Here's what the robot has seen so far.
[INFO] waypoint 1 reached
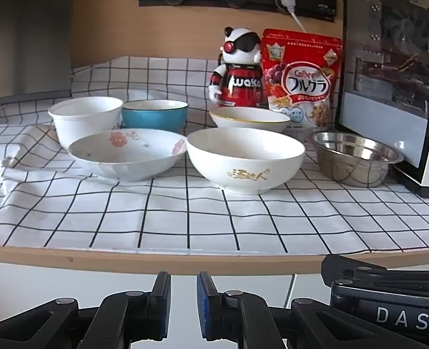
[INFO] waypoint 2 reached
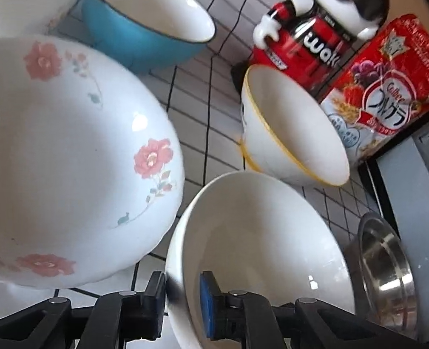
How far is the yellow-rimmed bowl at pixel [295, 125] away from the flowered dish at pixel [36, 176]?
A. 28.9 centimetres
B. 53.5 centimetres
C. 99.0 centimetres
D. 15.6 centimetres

A.

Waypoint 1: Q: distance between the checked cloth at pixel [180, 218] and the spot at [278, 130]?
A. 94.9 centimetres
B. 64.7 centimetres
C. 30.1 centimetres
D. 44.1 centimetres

C.

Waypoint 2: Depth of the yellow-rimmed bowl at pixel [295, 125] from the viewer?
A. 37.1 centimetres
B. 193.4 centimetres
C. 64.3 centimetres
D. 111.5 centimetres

A.

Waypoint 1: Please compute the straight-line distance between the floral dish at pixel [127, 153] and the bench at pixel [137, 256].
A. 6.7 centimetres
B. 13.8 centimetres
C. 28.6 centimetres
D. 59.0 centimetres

C.

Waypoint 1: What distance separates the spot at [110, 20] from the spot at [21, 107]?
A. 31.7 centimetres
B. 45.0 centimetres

A.

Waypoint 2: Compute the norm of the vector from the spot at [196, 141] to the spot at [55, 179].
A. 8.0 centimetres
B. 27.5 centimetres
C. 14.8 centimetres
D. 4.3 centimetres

C.

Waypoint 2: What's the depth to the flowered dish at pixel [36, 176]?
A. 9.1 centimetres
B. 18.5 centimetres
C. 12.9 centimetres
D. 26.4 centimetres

B.

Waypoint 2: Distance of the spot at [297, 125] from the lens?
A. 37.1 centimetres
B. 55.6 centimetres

A.

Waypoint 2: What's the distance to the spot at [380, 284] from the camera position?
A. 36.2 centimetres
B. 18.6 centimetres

A.

